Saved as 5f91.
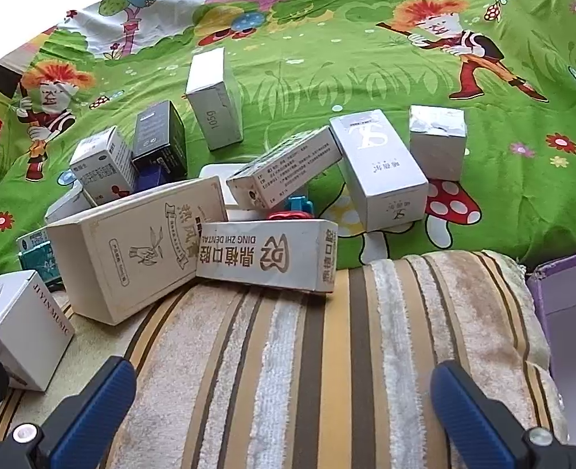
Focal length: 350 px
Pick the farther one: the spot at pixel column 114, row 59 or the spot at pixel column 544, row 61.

spot at pixel column 114, row 59

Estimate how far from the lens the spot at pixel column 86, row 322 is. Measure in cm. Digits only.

15.8

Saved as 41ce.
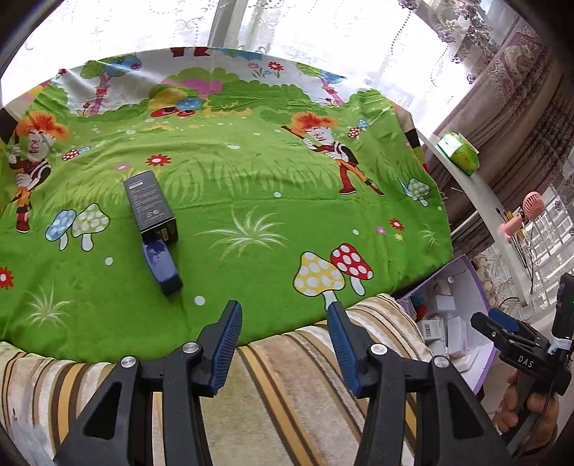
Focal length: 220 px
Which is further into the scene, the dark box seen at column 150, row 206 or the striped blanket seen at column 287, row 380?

dark box

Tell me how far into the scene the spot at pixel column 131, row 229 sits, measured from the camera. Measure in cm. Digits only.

20.9

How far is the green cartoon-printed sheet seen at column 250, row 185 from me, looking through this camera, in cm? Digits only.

29.7

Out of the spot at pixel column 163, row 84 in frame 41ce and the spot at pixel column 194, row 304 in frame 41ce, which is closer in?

spot at pixel column 194, row 304 in frame 41ce

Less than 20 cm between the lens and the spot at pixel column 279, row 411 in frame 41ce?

Yes.

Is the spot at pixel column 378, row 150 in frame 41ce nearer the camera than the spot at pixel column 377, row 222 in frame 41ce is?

No.

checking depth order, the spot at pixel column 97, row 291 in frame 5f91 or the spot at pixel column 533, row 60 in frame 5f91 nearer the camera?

spot at pixel column 97, row 291 in frame 5f91

